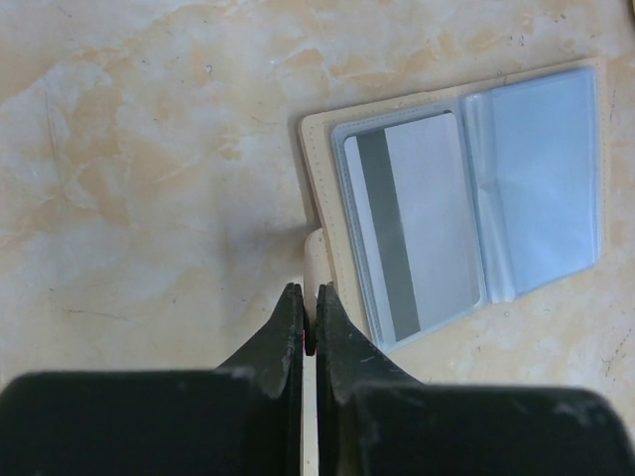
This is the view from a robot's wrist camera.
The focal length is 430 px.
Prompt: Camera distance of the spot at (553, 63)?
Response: Around 8.0 inches.

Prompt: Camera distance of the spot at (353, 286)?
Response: Around 6.8 inches.

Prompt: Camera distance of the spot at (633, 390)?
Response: Around 10.5 inches.

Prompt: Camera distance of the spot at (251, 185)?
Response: Around 6.2 inches.

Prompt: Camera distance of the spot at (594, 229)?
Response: Around 8.5 inches.

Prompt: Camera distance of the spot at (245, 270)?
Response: Around 6.3 inches.

